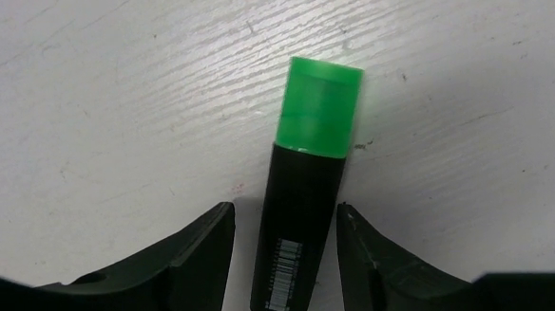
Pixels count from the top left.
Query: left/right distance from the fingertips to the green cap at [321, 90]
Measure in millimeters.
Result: Roughly 14mm right for the green cap at [321, 90].
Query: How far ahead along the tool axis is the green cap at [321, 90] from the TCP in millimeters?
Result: The green cap at [321, 90] is 20mm ahead.
